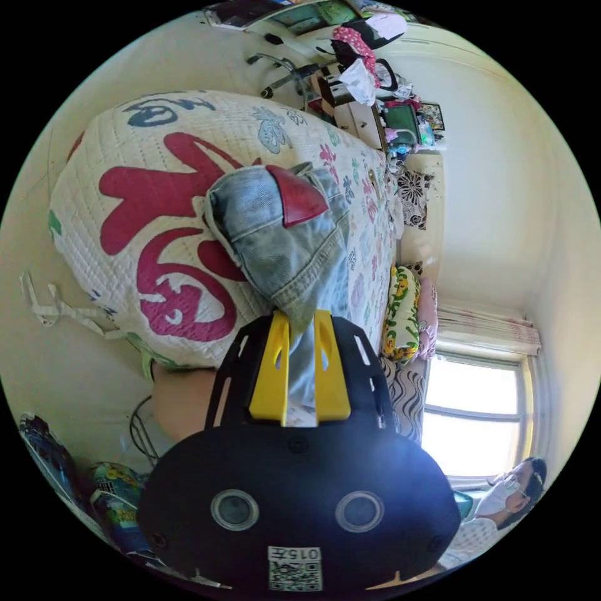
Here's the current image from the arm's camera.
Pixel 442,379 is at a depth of 1.702 m.
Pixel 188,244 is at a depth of 0.123 m.
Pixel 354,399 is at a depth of 0.065 m.
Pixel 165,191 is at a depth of 0.092 m.
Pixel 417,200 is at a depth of 1.422 m.
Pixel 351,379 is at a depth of 0.073 m.
